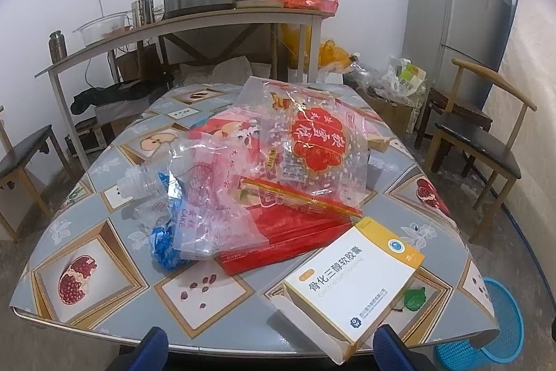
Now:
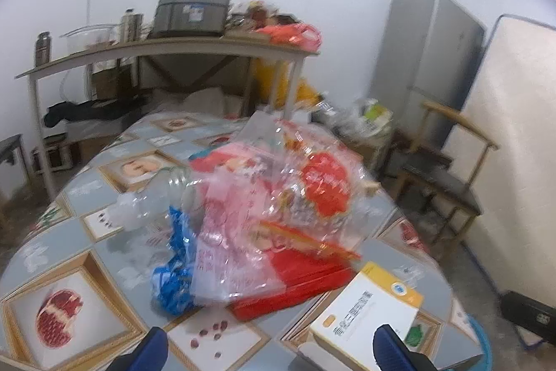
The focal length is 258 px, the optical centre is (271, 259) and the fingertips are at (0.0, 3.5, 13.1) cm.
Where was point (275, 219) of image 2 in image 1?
[258, 175]
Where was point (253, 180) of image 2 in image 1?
[246, 141]
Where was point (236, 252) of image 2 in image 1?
[220, 209]
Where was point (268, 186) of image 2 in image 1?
[256, 145]
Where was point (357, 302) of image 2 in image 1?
[342, 257]
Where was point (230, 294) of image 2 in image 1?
[212, 249]
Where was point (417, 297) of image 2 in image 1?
[417, 255]
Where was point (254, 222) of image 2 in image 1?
[237, 180]
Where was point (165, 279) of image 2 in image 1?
[159, 238]
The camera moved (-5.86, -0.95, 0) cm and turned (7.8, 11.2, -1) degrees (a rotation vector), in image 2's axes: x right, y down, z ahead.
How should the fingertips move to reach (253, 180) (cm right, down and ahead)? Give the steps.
Match in image 1: (246, 141)
Lens distortion: small
Corrected for the turn = (246, 141) rotated by (-7.8, -11.2, 1) degrees = (198, 177)
Parallax in x = 198 - 253 = -55 px
Pixels from centre = 198 - 271 = -73 px
Depth = (focal length × move right - pixels from centre × move ahead) / parallax = (258 × (-5.86) - (-73) × 0) / (-55) = (-1511.88 - 0) / (-55) = -1511.88 / (-55) = 27.5 cm
Right of the camera ≈ -2.0 cm
Down from the camera ≈ -8.7 cm
Offset = (right, down, depth) - fingertips = (-2.0, -8.7, 27.5) - (0.0, 3.5, 13.1) = (-2.0, -12.2, 14.4) cm
Between the fingers? no
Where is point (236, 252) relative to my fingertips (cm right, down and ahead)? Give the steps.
Match in image 1: (220, 209)
Lens distortion: small
Corrected for the turn = (220, 209) rotated by (-7.8, -11.2, 1) degrees = (167, 242)
Parallax in x = 167 - 236 = -69 px
Pixels from centre = 167 - 271 = -104 px
Depth = (focal length × move right - pixels from centre × move ahead) / parallax = (258 × (-5.86) - (-104) × 0) / (-69) = (-1511.88 - 0) / (-69) = -1511.88 / (-69) = 21.9 cm
Right of the camera = (x - centre x) × depth / focal length = (236 - 271) × 21.9 / 258 = -3.0 cm
Down from the camera = (y - centre y) × depth / focal length = (252 - 259) × 21.9 / 258 = -0.6 cm
Offset = (right, down, depth) - fingertips = (-3.0, -0.6, 21.9) - (0.0, 3.5, 13.1) = (-3.0, -4.1, 8.8) cm
Between the fingers? no
